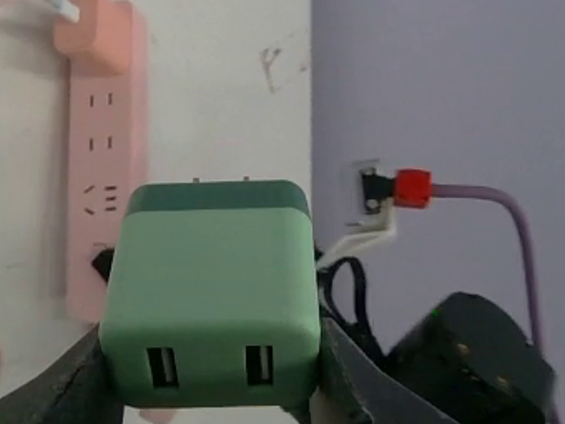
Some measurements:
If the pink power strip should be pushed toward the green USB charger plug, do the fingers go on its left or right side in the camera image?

Left

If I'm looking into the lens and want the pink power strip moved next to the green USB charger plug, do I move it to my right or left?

Left

